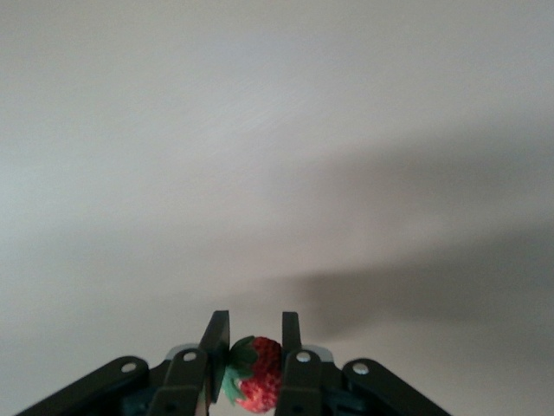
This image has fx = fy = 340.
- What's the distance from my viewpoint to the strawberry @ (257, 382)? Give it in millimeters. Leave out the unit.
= 136
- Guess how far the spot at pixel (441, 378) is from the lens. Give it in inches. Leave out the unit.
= 8.2
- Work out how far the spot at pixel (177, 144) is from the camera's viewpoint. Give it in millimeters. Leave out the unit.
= 214
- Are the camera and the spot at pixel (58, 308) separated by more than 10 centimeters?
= yep
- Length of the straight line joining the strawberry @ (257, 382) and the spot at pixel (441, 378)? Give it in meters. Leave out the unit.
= 0.136
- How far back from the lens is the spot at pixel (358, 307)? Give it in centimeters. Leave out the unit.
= 21.0
